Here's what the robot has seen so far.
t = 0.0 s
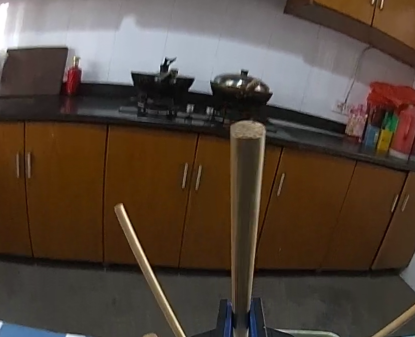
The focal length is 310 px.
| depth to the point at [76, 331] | 1.03m |
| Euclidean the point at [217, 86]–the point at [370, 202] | 1.02m |
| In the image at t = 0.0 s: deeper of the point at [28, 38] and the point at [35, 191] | the point at [28, 38] |
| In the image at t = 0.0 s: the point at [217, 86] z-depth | 1.50m |
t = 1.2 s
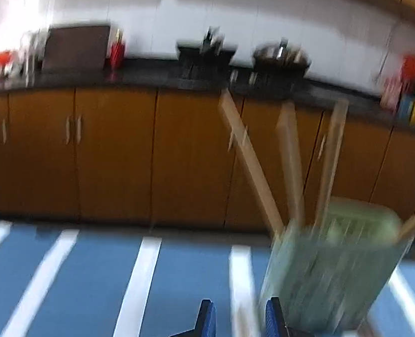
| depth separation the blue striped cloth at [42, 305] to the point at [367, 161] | 1.17m |
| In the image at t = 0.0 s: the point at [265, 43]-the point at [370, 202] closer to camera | the point at [370, 202] |
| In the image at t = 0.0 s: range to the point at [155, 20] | 1.64m |
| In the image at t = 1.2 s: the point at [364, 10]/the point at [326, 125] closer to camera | the point at [326, 125] |
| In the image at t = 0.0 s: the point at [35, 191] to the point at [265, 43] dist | 1.49m |
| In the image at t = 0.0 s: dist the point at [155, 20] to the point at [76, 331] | 1.62m |
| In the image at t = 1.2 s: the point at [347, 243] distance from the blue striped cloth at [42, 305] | 0.34m |
